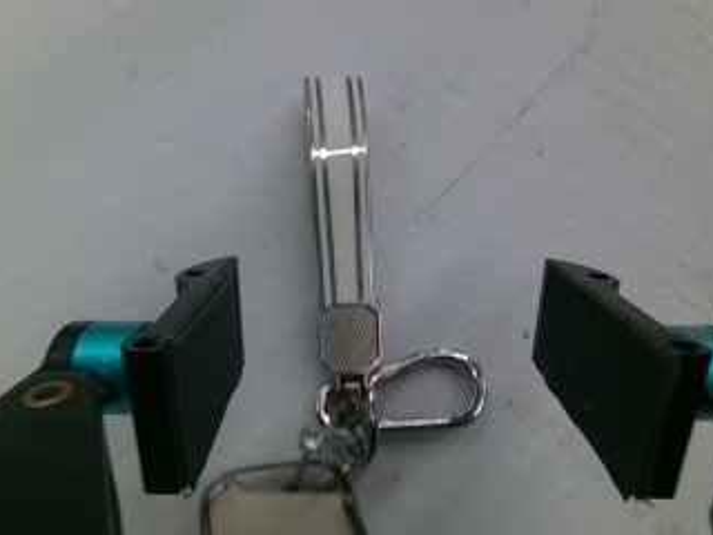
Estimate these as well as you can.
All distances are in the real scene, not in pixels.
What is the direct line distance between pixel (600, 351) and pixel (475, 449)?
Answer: 2.4 inches
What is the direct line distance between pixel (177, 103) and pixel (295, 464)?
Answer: 4.6 inches
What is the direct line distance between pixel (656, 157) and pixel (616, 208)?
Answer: 1.0 inches
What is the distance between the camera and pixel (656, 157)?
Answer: 6.5 inches
